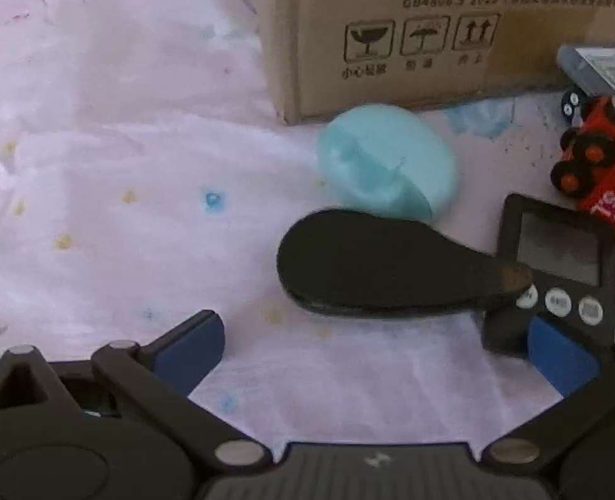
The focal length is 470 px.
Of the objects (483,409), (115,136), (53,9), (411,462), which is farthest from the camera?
(53,9)

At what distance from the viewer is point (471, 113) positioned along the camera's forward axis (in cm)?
20.5

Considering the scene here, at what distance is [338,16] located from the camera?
0.154m

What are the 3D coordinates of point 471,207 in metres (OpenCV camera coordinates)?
(0.066, -0.017, 0.180)

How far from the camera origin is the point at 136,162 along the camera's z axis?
0.629 feet

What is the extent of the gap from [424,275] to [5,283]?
163 millimetres

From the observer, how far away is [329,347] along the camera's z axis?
0.154 metres

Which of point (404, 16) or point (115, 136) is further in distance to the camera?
point (115, 136)

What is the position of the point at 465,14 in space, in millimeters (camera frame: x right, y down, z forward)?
(61, -94, 162)

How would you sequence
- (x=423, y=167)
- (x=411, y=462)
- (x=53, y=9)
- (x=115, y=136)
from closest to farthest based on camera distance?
(x=411, y=462) → (x=423, y=167) → (x=115, y=136) → (x=53, y=9)

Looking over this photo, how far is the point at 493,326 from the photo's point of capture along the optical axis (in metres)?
0.147

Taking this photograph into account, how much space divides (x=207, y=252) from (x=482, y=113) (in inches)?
5.58

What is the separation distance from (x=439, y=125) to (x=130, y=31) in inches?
7.31

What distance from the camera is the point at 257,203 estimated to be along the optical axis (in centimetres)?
18.2

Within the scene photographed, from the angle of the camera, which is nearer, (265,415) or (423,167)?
(265,415)

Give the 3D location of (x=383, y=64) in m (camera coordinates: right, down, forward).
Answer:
(0.030, -0.076, 0.179)

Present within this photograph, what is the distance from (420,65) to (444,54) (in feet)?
0.037

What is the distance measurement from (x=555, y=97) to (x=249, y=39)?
16.9 cm

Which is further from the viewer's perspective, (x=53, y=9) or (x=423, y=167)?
(x=53, y=9)

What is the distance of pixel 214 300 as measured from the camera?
163 millimetres

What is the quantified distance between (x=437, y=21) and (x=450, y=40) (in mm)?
13

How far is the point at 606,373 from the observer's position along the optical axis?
75 mm

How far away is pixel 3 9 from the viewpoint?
0.879 ft
